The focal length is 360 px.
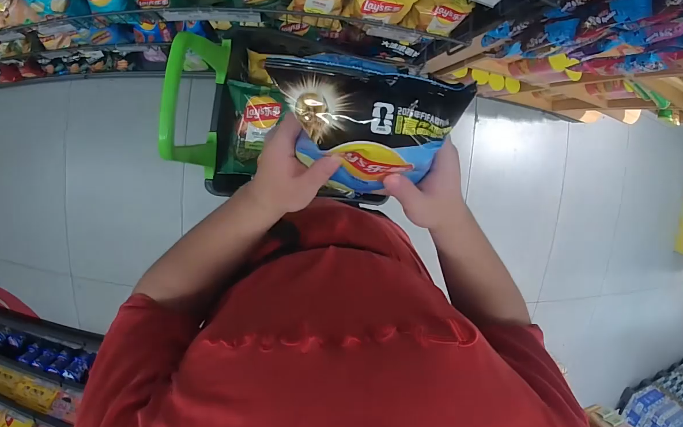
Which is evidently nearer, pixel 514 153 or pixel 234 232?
pixel 234 232

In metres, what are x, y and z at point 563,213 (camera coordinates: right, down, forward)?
(1.173, 0.007, 1.598)

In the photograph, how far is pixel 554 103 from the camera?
4.311 ft

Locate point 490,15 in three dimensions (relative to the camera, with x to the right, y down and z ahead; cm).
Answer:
(30.1, -38.6, 57.4)

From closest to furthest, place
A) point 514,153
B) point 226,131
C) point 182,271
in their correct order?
point 182,271, point 226,131, point 514,153

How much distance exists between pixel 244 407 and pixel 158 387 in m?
0.071

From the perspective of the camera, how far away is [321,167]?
12.94 inches

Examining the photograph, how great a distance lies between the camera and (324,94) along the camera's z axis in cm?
25.0

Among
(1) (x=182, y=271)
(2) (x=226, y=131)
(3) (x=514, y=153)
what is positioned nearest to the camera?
(1) (x=182, y=271)

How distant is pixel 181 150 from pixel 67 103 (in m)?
1.131

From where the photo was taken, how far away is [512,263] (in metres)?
1.591

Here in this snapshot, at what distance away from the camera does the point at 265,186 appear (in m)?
0.362

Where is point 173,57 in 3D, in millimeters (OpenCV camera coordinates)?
(-257, -243, 468)

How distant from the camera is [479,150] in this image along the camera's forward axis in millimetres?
1454

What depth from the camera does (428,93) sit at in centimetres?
25.1

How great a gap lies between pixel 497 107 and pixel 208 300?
4.872 feet

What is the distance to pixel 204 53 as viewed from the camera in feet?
1.906

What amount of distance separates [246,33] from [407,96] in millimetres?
641

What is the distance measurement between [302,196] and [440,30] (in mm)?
500

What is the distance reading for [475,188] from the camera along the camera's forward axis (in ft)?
4.882

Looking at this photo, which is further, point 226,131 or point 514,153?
point 514,153

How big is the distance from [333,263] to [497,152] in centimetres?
135.7
